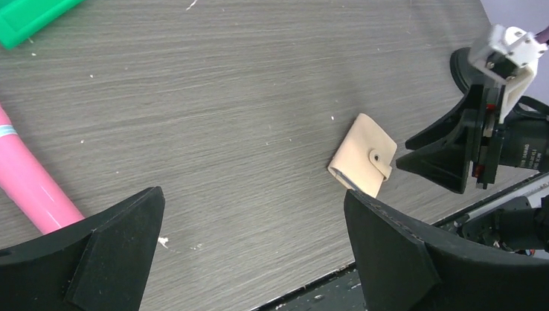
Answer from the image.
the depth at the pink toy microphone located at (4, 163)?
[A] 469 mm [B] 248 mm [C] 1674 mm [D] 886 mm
B
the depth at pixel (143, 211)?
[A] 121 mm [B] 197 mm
A
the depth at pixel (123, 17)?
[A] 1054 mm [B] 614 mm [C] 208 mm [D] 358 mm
D
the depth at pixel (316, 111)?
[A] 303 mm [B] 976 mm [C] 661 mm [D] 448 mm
D
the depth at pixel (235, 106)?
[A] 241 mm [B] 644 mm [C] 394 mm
C
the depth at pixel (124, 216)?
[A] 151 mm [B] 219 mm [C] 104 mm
C
